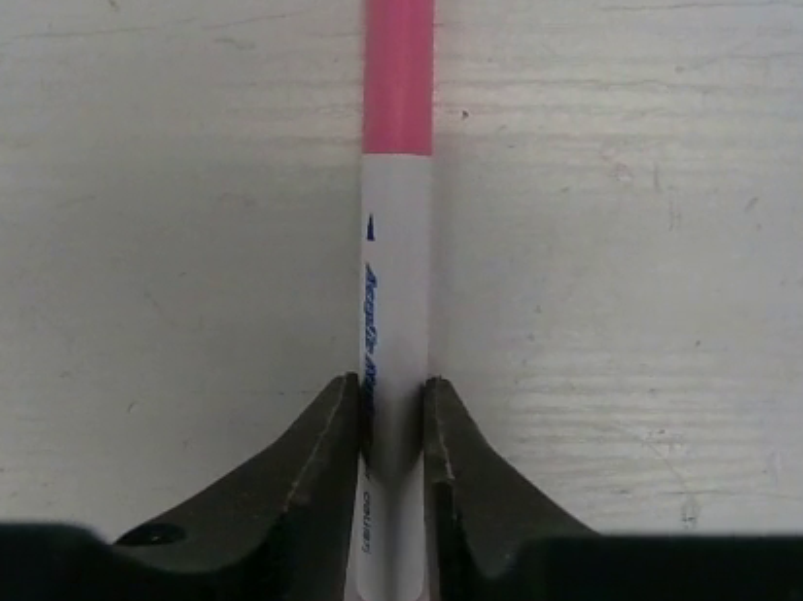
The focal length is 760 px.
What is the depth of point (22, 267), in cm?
14.6
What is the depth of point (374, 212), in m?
0.137
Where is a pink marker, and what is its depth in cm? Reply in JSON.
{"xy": [395, 224], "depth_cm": 13.6}
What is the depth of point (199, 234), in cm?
14.5
